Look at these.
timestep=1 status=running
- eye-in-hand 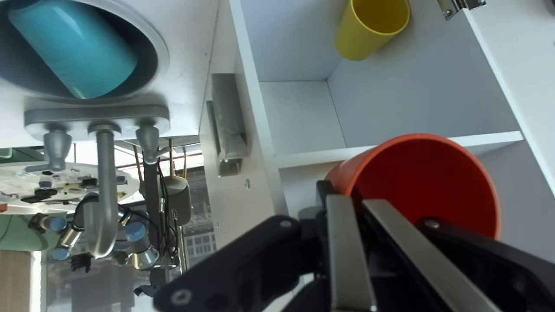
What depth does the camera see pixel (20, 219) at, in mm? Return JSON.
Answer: {"value_mm": 3012}
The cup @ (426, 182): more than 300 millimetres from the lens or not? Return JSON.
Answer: {"value": false}
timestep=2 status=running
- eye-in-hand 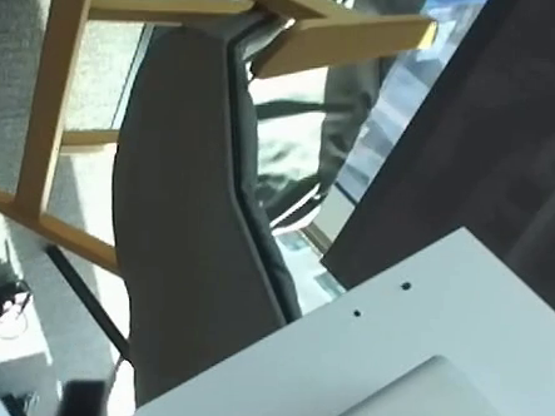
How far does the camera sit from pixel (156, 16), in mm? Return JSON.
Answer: {"value_mm": 1604}
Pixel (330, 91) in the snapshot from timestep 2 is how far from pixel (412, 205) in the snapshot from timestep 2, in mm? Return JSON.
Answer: {"value_mm": 476}
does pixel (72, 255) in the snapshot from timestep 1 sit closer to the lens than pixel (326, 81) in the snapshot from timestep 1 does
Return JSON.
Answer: {"value": false}
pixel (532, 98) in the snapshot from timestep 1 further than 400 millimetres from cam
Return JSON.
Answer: {"value": false}
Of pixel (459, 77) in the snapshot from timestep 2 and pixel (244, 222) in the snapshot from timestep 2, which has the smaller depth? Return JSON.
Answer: {"value": "pixel (244, 222) in the snapshot from timestep 2"}
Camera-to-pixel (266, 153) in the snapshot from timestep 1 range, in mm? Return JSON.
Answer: {"value_mm": 203}
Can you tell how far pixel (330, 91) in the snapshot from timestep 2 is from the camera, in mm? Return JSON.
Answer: {"value_mm": 1663}
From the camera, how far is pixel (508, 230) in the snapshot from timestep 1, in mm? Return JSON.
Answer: {"value_mm": 313}
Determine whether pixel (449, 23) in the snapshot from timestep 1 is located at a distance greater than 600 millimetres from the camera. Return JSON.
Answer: {"value": false}
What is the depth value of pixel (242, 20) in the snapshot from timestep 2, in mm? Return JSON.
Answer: {"value_mm": 1373}
